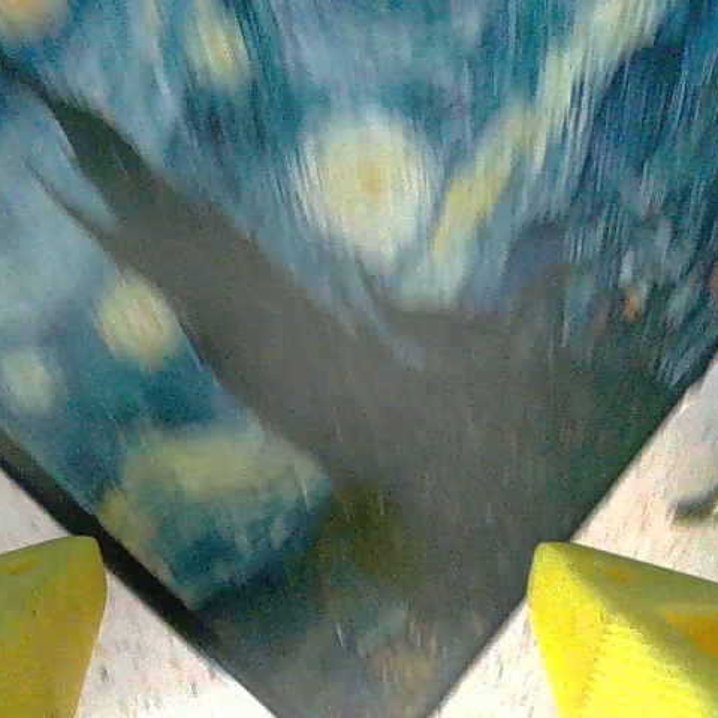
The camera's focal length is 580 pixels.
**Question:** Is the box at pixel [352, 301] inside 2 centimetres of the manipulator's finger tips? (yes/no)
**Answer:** no

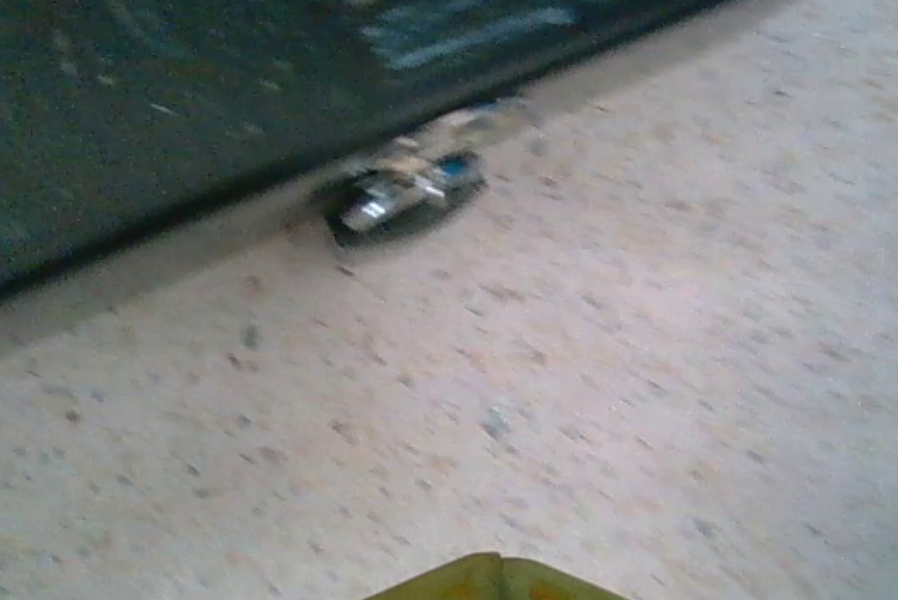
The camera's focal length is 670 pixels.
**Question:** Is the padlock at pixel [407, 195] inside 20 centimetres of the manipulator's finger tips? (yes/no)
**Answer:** yes

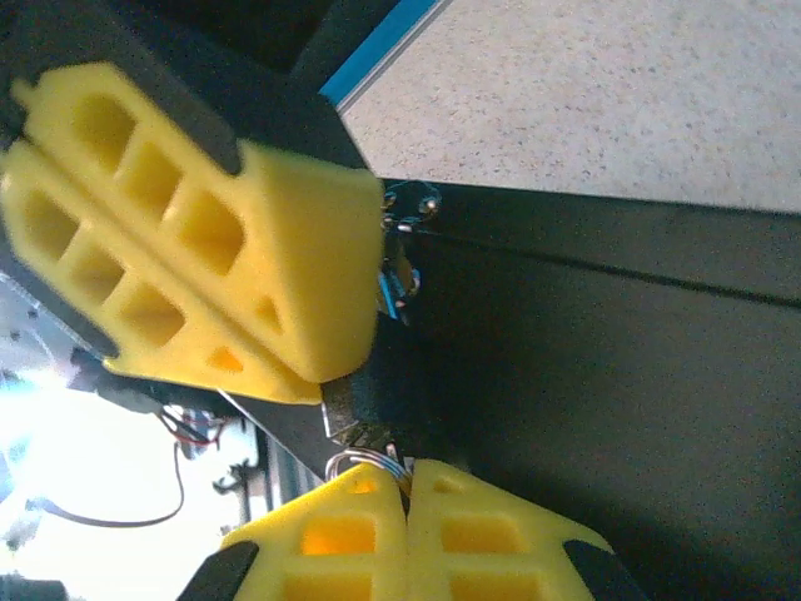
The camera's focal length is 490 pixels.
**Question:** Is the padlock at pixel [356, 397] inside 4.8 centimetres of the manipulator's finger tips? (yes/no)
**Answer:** yes

